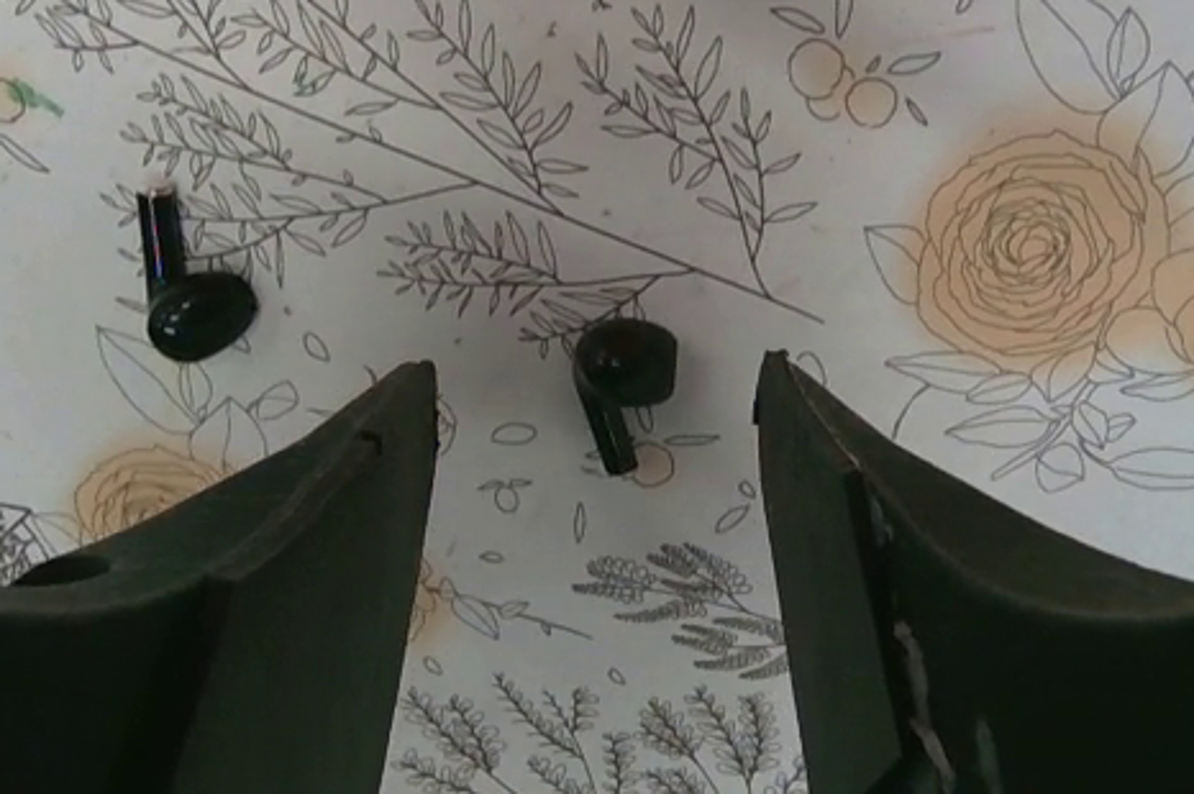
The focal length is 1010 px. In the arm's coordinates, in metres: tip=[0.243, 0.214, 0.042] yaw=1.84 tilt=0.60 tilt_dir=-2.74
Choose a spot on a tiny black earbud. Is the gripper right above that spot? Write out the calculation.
Tiny black earbud: pixel (623, 362)
Where the gripper would land: (609, 338)
Offset right in the picture ≈ 0.002 m
Offset up in the picture ≈ -0.004 m
Picture right, in the arm's axes = (cos(yaw), sin(yaw)) = (cos(1.84), sin(1.84)) = (-0.266, 0.964)
Picture up, in the arm's axes = (-sin(yaw), cos(yaw)) = (-0.964, -0.266)
Move = offset right × picture right + offset up × picture up = 0.002 × (-0.266, 0.964) + (-0.004) × (-0.964, -0.266) = (0.003, 0.003) m
Target = tip + move = (0.243, 0.214) + (0.003, 0.003) = (0.246, 0.217) m
Length of the move = √(0.003² + 0.003²) = 0.004 m
Lined up (within 0.02 m)? 0.004 < 0.02, so yes
